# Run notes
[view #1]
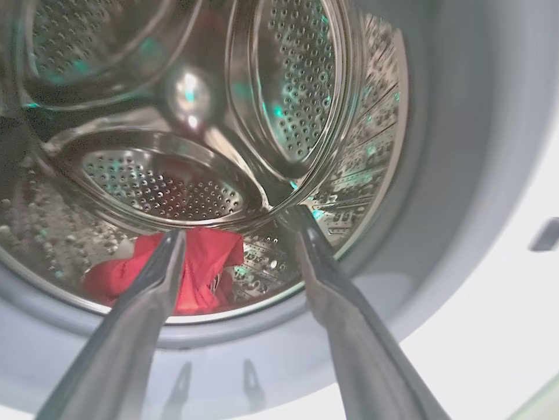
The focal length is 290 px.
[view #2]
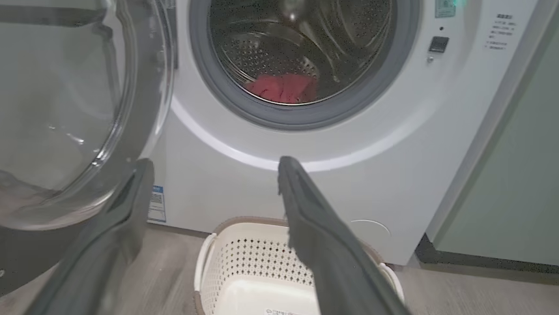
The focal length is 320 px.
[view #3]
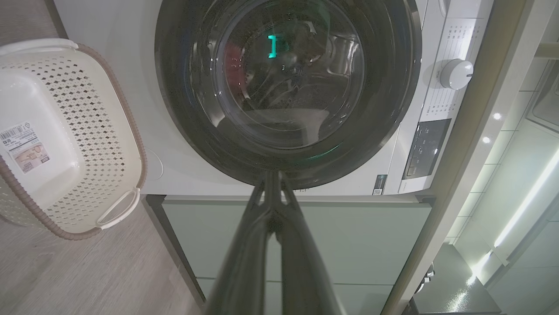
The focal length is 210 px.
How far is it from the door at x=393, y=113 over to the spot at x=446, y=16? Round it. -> ~7 inches
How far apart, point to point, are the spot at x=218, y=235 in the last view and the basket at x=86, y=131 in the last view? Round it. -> ~18 inches
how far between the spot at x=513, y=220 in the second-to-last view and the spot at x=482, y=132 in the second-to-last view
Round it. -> ~8 inches
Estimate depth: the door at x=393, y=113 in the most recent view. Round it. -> ~17 inches
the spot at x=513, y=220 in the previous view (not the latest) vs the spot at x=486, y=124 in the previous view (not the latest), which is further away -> the spot at x=513, y=220 in the previous view (not the latest)
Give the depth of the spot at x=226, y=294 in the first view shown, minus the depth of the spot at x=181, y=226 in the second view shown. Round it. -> -16 inches
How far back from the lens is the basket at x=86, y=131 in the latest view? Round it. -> ~18 inches
